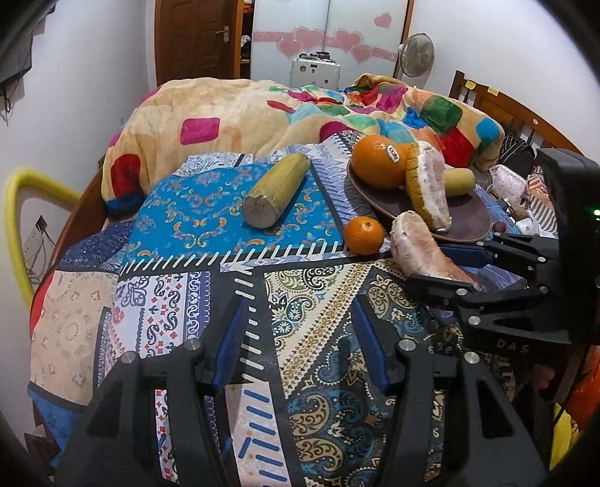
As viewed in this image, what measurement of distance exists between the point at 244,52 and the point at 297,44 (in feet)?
1.478

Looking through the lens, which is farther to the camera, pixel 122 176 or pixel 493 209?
pixel 122 176

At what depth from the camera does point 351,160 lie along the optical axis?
0.247 metres

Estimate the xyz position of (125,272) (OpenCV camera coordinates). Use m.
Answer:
(-0.155, 0.027, 0.158)

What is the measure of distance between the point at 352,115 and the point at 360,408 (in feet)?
2.214

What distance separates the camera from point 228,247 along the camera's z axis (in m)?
0.186

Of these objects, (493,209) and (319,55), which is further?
(319,55)

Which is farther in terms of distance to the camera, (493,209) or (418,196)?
(493,209)

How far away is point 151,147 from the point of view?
437 millimetres

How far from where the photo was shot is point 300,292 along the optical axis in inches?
6.34

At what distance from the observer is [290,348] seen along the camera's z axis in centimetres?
13.0

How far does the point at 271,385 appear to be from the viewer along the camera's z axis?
0.113 meters

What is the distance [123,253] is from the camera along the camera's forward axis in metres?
0.324

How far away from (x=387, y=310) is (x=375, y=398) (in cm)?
6.5

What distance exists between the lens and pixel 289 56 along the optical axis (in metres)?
1.490

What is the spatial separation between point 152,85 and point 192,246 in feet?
9.127

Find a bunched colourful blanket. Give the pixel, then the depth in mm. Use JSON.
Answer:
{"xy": [263, 112], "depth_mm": 484}

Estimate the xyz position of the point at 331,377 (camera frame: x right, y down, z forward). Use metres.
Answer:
(0.018, 0.080, 0.118)
